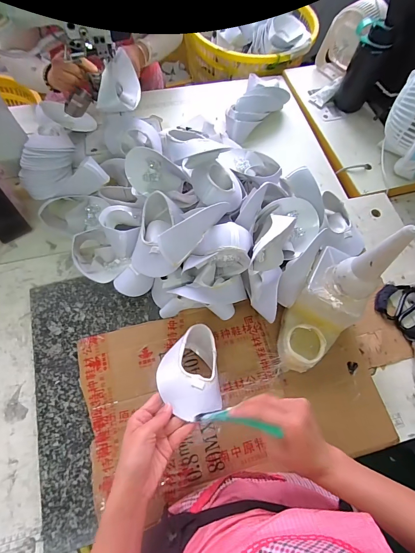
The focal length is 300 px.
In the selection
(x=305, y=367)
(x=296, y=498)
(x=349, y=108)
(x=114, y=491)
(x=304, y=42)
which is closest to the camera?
(x=114, y=491)

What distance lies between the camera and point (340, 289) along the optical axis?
50.5cm

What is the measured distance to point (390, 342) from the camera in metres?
0.630

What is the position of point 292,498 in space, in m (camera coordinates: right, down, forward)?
(0.114, 0.295, 0.403)

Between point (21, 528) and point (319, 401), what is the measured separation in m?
0.543

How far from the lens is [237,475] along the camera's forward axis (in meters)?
0.443

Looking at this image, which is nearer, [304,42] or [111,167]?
[111,167]

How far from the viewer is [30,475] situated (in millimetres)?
503

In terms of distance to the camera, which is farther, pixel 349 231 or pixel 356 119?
pixel 356 119

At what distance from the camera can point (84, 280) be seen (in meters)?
0.634

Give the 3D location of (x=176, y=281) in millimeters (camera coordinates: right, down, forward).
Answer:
(-61, 10, 604)

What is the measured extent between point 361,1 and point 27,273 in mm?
1114

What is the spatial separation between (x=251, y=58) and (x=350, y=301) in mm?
915

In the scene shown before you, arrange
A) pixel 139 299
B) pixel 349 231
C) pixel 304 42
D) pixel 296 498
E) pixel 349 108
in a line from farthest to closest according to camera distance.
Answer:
pixel 304 42, pixel 349 108, pixel 349 231, pixel 139 299, pixel 296 498

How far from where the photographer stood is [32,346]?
0.578 m

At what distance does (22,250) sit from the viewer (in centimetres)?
70.5

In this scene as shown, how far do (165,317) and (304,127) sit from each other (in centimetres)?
72.1

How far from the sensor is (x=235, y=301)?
58.7cm

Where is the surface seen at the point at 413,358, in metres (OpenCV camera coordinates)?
(0.416, 0.166, 0.612)

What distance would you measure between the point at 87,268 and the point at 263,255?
362mm

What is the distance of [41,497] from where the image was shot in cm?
48.3

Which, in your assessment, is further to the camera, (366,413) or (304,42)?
(304,42)

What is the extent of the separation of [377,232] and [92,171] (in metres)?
0.678
